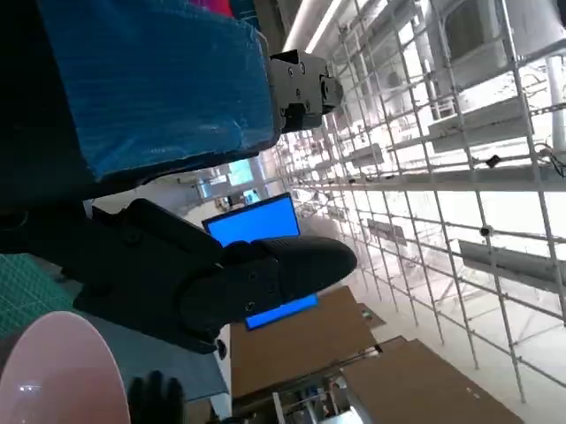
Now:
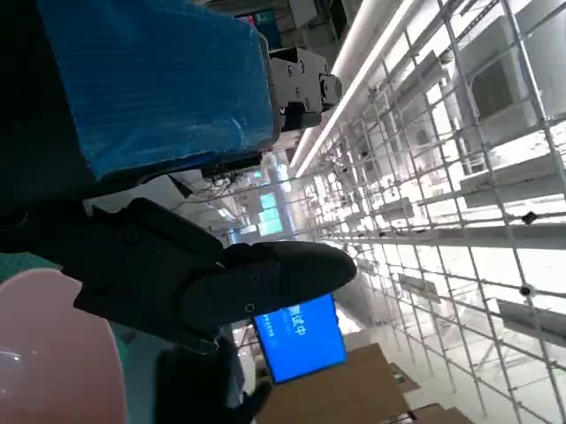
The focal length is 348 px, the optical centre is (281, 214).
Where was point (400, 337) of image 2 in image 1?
[368, 279]
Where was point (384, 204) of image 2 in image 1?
[354, 151]
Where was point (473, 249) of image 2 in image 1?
[439, 193]
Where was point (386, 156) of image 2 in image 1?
[357, 101]
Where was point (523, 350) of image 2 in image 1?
[480, 285]
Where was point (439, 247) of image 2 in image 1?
[407, 192]
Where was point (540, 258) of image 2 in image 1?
[501, 200]
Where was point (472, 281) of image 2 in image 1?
[437, 224]
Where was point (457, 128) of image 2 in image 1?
[428, 70]
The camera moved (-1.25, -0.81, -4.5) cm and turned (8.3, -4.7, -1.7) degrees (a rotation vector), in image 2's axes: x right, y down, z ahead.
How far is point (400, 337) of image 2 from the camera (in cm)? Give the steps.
Same point in image 1: (368, 279)
Lens distortion: small
Without the rotation = (368, 279) rotated by (-8.3, 4.7, 1.7) degrees = (400, 339)
Parallax in y = 339 - 337 = 2 px, too small to triangulate
Estimated depth ~ 547.4 cm
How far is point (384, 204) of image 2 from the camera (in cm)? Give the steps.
Same point in image 1: (354, 151)
Lens distortion: small
Without the rotation = (354, 151) rotated by (-8.3, 4.7, 1.7) degrees = (384, 204)
Parallax in x = 384 - 384 = 0 px, too small to triangulate
Estimated depth ~ 519.2 cm
